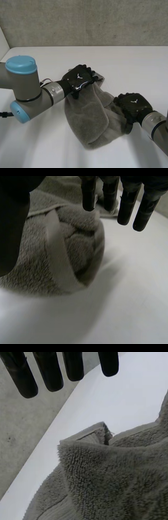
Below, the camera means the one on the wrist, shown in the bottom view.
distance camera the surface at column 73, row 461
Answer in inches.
Depth: 8.3 in.
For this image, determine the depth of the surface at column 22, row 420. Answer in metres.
Its depth is about 0.680 m.
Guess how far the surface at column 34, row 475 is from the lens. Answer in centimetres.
Depth: 50.6 cm.
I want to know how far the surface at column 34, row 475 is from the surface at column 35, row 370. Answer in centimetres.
It comes to 42.4 cm.
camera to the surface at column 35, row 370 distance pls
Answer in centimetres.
76.9 cm from the camera.
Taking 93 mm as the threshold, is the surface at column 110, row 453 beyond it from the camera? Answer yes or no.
Yes.
